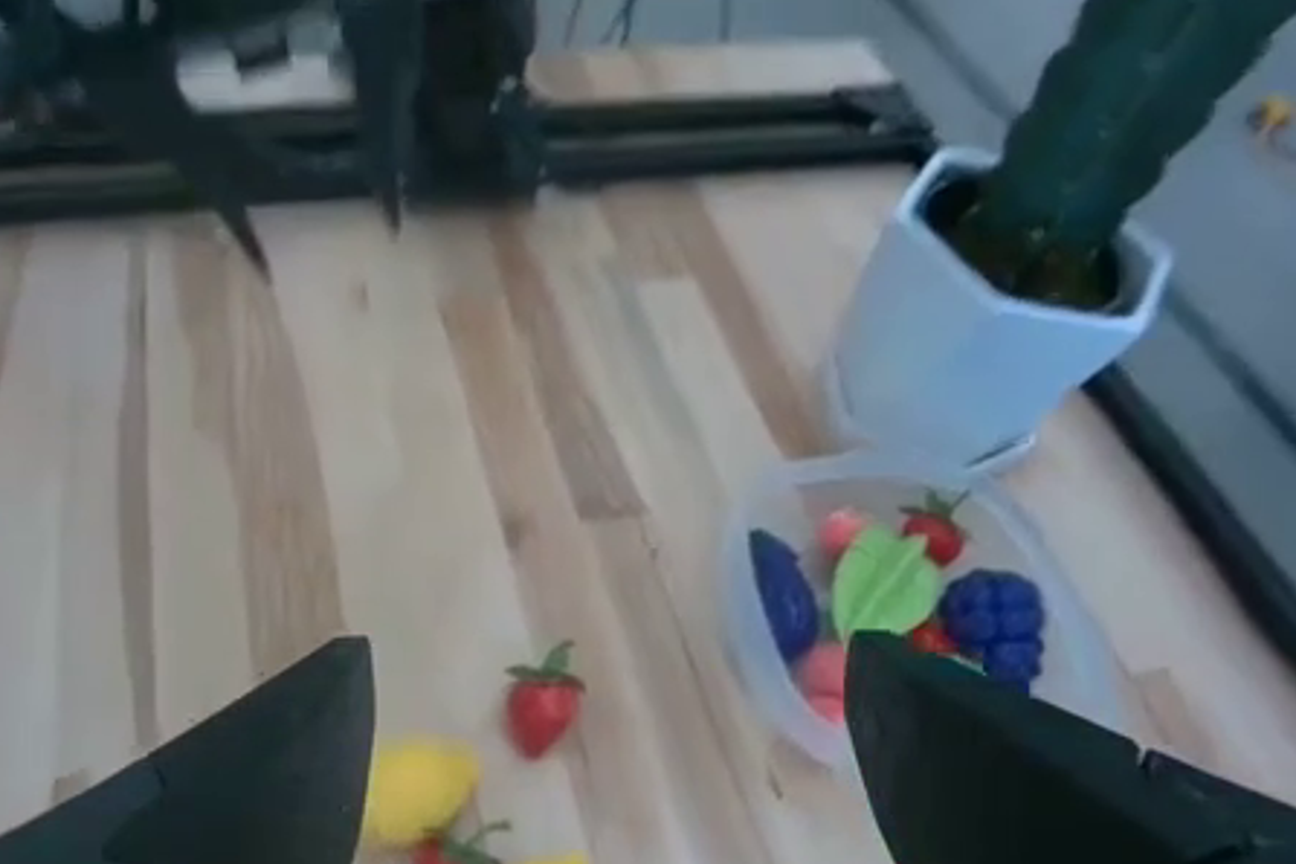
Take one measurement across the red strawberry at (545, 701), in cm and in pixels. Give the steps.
True span ~ 3.7 cm
Edge pixels: (509, 719), (582, 684)
Apparent span = sqrt((582 - 509)**2 + (719 - 684)**2) = 81 px
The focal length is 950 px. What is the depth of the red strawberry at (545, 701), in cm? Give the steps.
Distance = focal length * true span / apparent span = 950 * 3.7 / 81 = 43.4 cm
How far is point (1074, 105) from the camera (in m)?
0.41
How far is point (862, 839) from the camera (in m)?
0.43
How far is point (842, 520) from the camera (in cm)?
49.5
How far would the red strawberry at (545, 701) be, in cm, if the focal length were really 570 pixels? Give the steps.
Distance = focal length * true span / apparent span = 570 * 3.7 / 81 = 26.0 cm
